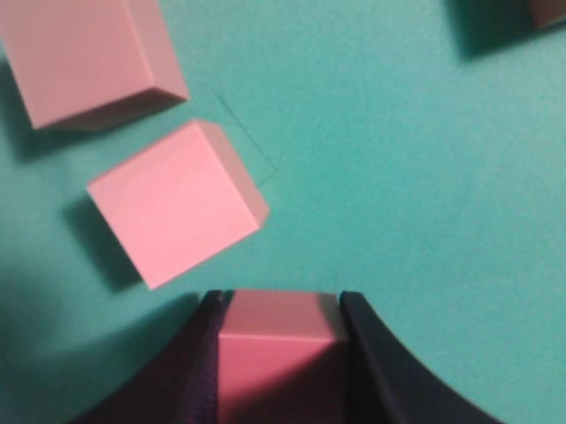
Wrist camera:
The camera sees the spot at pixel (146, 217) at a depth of 0.103 metres.
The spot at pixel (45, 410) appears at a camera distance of 0.142 metres.
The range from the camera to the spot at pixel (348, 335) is 0.095 metres.
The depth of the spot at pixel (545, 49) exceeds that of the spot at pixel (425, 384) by 0.047 metres.
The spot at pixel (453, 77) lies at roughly 0.125 metres from the camera.
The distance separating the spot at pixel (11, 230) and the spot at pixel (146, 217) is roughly 0.061 metres.
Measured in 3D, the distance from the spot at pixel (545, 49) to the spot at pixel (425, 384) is 0.100 metres.
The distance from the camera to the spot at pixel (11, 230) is 0.134 metres.
